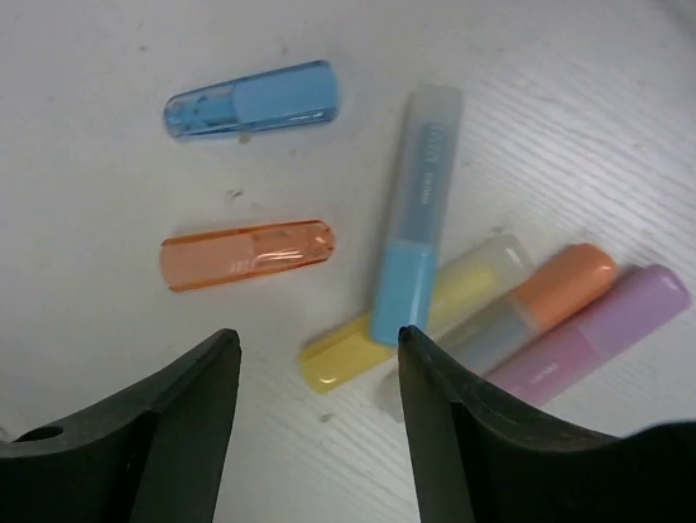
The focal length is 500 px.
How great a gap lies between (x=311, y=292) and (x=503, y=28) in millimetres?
152

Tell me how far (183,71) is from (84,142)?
0.065 metres

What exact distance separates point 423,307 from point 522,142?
0.091 m

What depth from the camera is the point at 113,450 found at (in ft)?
0.211

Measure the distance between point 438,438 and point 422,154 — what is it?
6.08 inches

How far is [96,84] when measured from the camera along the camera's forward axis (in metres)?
0.253

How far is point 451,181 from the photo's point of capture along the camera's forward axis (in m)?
0.237

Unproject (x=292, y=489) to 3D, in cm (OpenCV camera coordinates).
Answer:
(-2.9, 11.8, 25.3)

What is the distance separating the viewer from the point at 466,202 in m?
0.237

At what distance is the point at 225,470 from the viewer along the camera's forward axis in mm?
257

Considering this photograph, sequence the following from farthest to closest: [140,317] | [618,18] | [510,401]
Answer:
[140,317] → [618,18] → [510,401]

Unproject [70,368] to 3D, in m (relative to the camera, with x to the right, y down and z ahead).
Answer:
(-0.150, 0.058, 0.263)

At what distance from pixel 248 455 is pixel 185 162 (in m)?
0.154

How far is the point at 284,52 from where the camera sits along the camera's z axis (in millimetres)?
242

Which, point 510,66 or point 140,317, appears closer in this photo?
point 510,66

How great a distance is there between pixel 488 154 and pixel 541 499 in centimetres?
20.4

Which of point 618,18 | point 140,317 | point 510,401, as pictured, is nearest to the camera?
point 510,401

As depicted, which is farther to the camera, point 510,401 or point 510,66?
point 510,66

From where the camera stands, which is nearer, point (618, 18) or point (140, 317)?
point (618, 18)

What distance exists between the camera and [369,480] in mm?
249

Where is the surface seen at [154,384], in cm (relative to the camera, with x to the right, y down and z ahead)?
(-3.8, 2.4, 9.7)

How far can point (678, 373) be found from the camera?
0.759 feet

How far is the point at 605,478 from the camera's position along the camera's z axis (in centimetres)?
4.1
